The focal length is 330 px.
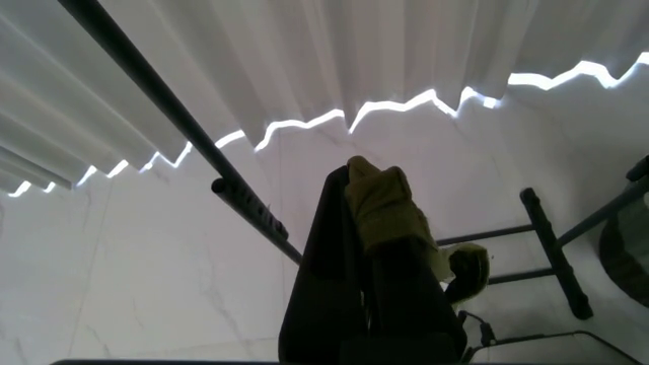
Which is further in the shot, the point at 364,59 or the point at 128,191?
the point at 128,191

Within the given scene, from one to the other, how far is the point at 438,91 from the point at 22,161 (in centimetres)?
176.0

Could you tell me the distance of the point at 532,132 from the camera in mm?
1238

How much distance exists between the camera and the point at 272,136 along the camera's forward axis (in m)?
1.46

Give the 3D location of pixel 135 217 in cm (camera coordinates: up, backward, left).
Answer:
(-14.6, -141.0, 80.4)

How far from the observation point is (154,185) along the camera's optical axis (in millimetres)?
1469

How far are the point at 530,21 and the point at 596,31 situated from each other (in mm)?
276

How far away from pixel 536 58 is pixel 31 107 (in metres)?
1.84

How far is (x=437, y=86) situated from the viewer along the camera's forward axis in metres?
1.30

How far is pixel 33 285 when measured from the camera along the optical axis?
53.40 inches

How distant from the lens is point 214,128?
1.41 m

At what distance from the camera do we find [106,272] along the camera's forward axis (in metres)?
1.32

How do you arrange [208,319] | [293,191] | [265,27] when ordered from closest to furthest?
[265,27] < [208,319] < [293,191]

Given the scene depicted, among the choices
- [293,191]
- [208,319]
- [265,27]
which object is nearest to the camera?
[265,27]

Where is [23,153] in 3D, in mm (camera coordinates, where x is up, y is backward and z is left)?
(124, -1350, 1234)

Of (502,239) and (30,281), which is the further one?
(30,281)

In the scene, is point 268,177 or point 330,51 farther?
point 268,177

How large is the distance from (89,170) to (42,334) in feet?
2.31

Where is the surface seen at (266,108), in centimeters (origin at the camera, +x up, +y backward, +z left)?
(30.4, -134.7, 23.0)

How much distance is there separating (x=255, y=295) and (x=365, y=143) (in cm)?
72.0

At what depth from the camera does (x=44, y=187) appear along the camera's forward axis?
1.57 meters

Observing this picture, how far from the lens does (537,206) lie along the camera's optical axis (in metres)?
1.08

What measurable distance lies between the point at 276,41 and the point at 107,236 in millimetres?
1080
